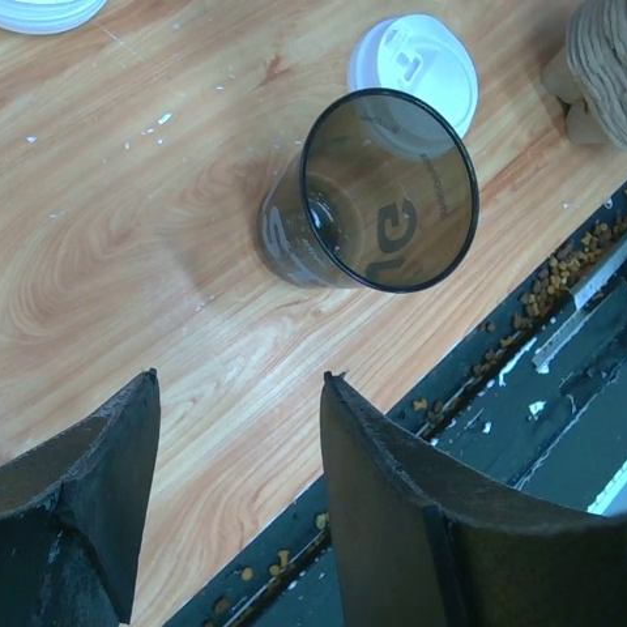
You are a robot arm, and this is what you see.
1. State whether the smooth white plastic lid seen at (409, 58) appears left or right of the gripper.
Right
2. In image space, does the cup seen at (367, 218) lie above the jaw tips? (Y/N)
Y
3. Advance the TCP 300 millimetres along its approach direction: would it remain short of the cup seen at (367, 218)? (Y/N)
N
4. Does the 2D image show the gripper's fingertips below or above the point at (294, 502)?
Above
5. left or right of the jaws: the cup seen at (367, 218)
Right
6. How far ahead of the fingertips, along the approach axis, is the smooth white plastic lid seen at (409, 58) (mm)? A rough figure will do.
257 millimetres
